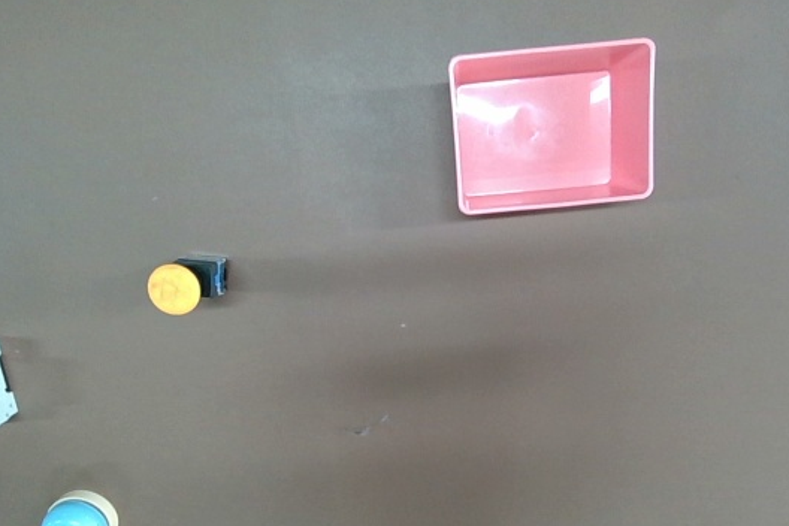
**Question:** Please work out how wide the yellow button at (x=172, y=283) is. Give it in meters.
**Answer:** About 0.037 m.

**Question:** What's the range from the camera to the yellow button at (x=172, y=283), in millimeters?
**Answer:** About 427 mm.

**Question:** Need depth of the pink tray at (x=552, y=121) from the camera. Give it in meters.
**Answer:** About 0.474 m.

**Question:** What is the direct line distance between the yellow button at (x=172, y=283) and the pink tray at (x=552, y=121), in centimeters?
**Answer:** About 32.6 cm.

